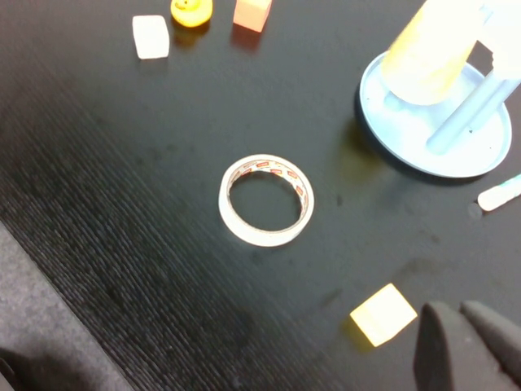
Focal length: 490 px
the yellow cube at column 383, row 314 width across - 4.7 cm
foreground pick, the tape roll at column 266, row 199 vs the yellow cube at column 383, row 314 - the yellow cube
